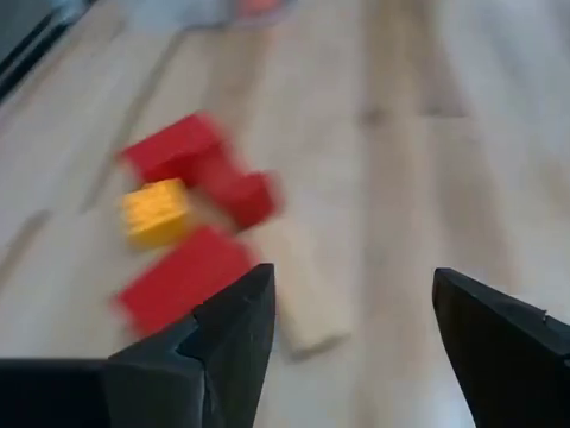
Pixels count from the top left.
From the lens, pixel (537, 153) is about 24cm away.
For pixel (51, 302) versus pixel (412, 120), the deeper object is pixel (412, 120).
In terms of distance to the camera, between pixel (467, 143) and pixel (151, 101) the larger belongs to pixel (151, 101).
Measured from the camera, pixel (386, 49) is 34cm away.
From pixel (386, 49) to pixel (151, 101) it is 21cm.
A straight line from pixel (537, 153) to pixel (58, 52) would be 45cm long.
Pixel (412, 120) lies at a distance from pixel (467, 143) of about 4cm.
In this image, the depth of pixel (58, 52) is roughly 42cm.
